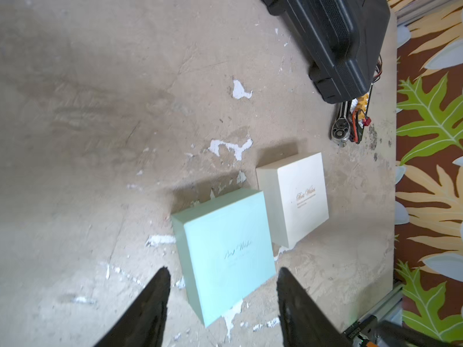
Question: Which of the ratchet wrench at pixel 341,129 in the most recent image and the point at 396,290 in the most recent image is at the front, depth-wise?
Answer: the ratchet wrench at pixel 341,129 in the most recent image

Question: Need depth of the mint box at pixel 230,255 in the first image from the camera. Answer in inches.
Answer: 7.3 in

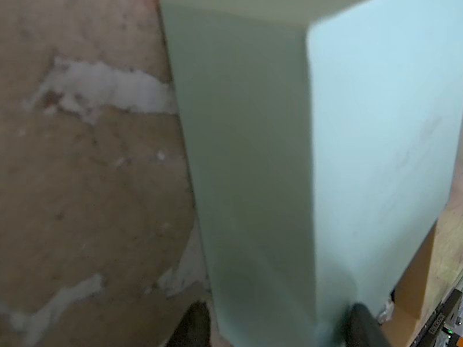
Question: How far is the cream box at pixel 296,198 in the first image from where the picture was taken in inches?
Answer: 9.5 in

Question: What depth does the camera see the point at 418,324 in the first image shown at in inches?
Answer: 21.8 in

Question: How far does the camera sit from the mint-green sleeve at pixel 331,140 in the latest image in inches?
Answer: 2.5 in

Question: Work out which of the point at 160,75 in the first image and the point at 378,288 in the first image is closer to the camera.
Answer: the point at 160,75 in the first image

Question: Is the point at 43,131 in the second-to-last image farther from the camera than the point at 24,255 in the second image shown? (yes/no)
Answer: yes

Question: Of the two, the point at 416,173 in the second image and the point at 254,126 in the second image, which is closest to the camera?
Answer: the point at 254,126 in the second image

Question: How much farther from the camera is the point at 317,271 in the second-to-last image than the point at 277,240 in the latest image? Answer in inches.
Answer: 10.1 in

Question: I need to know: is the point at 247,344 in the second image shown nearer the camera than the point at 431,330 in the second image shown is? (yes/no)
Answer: yes

